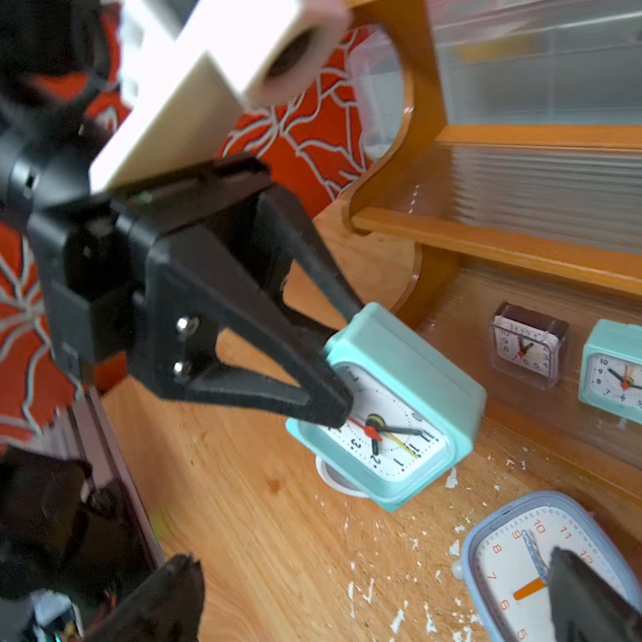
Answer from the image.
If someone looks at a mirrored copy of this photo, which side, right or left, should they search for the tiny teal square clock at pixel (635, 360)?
Left
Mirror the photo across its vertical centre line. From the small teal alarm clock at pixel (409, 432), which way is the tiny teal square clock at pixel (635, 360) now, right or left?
Left
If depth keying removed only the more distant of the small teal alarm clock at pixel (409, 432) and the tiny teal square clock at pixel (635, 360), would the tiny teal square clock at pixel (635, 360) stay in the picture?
No
